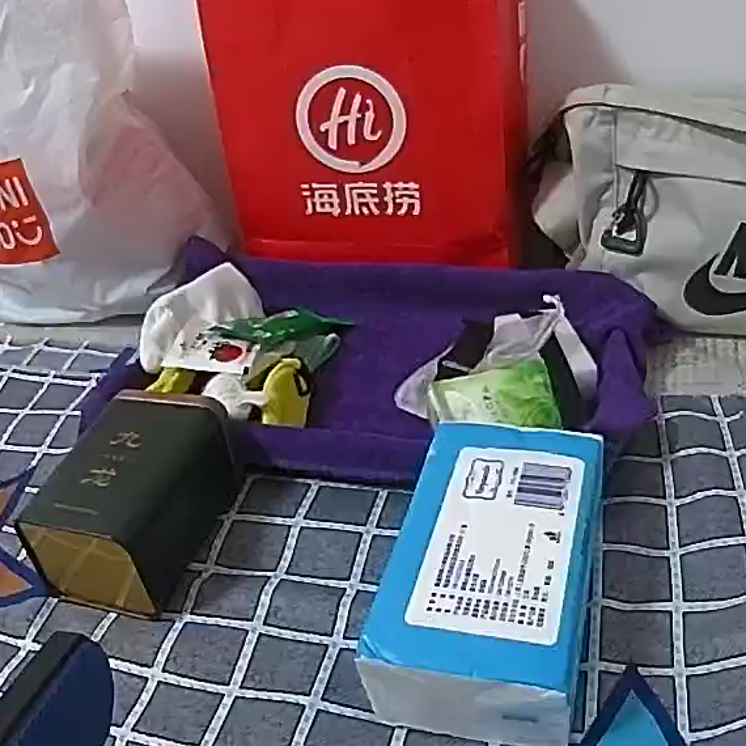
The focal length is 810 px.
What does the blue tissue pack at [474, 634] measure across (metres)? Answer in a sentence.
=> The breadth of the blue tissue pack at [474, 634] is about 0.091 metres.
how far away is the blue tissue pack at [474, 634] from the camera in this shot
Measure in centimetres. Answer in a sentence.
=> The blue tissue pack at [474, 634] appears at a camera distance of 32.3 centimetres.
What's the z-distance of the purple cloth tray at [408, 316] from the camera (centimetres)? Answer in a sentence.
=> The estimated depth of the purple cloth tray at [408, 316] from the camera is 62.5 centimetres.
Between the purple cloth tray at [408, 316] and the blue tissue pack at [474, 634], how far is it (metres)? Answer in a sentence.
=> The distance of the blue tissue pack at [474, 634] from the purple cloth tray at [408, 316] is about 0.347 metres.
